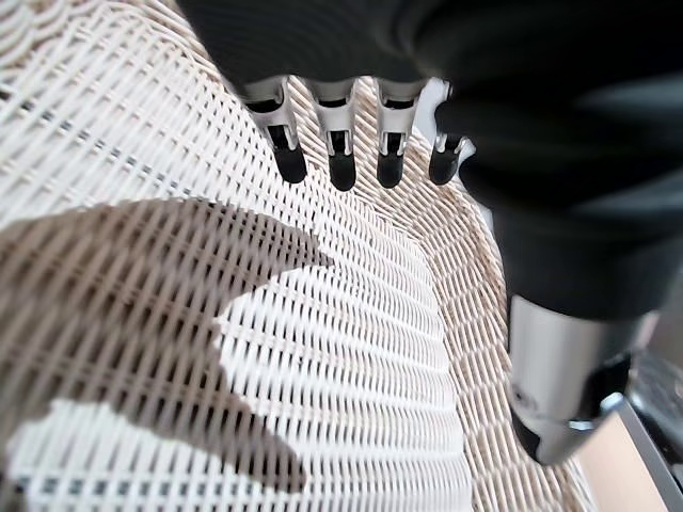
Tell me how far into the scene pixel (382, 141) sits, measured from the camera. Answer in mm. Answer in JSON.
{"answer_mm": 130}
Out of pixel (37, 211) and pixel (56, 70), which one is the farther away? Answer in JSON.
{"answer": "pixel (56, 70)"}
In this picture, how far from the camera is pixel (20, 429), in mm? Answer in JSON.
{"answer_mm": 83}
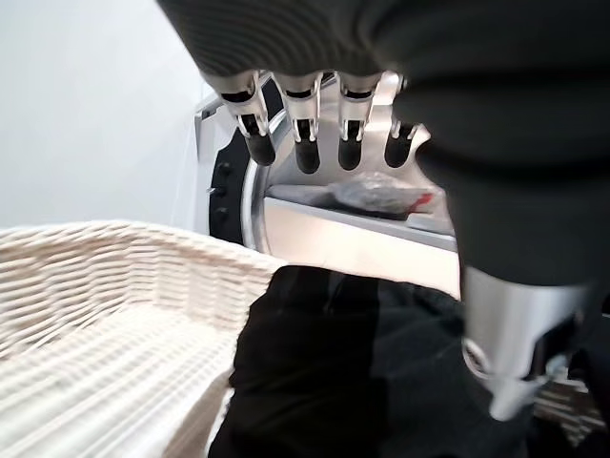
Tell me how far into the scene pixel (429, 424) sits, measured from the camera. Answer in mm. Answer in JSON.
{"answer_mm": 98}
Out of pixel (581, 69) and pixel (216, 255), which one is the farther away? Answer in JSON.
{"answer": "pixel (216, 255)"}
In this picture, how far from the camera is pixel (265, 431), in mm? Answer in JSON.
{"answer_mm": 99}
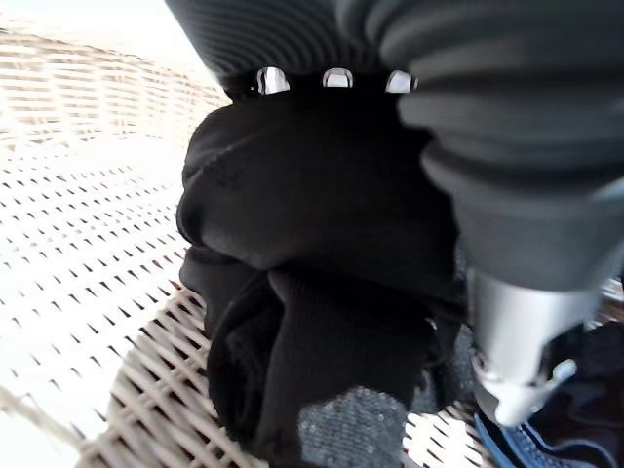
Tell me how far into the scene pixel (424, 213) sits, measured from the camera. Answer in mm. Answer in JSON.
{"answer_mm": 79}
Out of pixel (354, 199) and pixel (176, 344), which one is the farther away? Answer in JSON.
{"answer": "pixel (176, 344)"}
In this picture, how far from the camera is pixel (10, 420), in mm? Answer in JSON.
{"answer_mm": 82}
